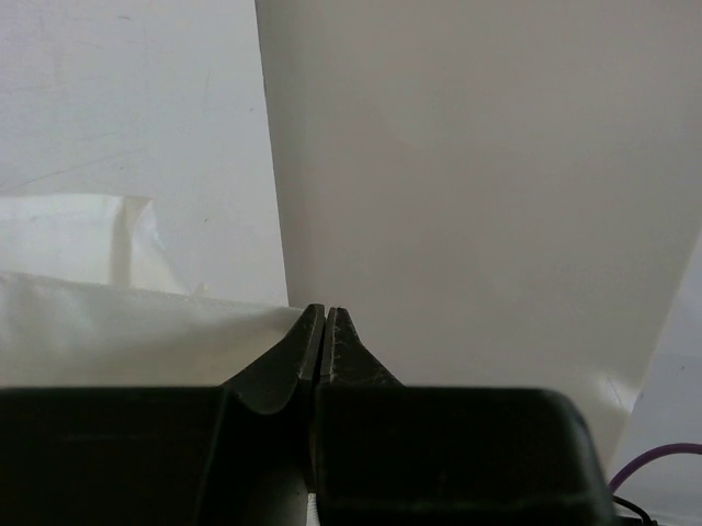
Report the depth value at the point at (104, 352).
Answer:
Roughly 9.1 in
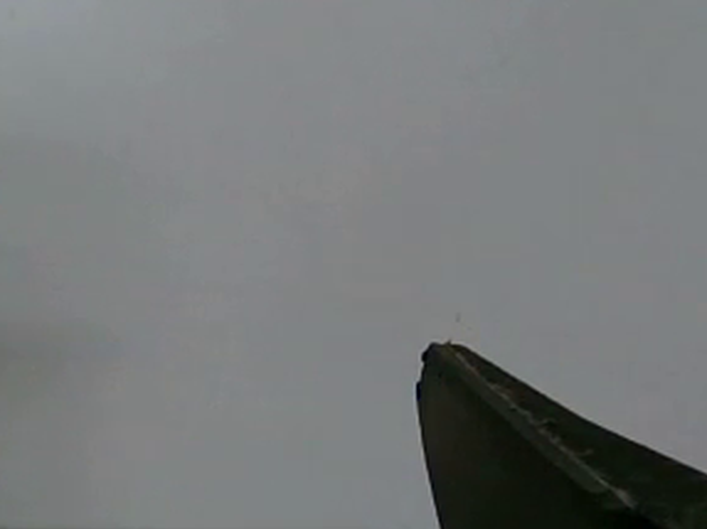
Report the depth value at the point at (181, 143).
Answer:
Roughly 11.0 in
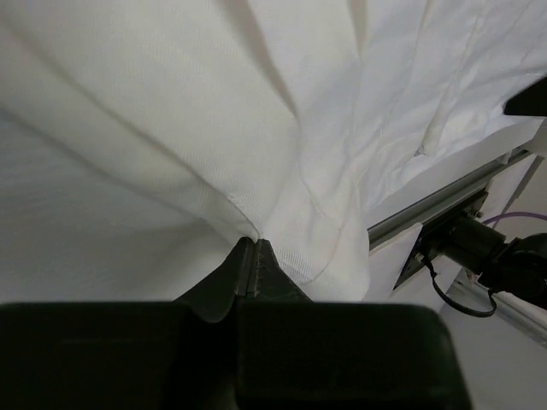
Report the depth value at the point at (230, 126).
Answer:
Roughly 5.6 in
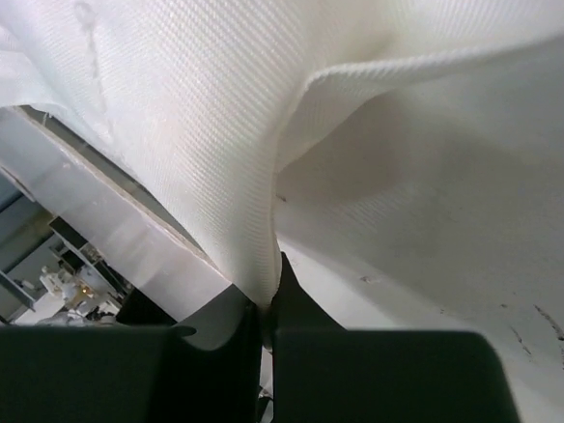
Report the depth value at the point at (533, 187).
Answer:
Roughly 3.3 in
